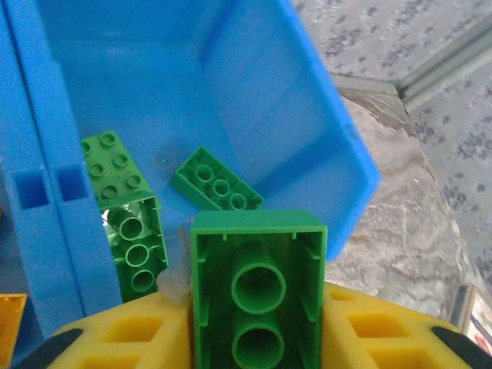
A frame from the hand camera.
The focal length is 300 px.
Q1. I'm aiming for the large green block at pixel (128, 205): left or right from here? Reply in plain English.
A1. To grasp the large green block at pixel (128, 205), the jaws have to slide left.

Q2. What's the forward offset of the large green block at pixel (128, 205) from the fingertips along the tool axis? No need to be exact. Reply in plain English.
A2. To be level with the large green block at pixel (128, 205), the gripper must still advance 8 cm.

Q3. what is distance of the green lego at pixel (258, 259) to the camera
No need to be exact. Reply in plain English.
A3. The distance between the camera and the green lego at pixel (258, 259) comes out to 7 cm.

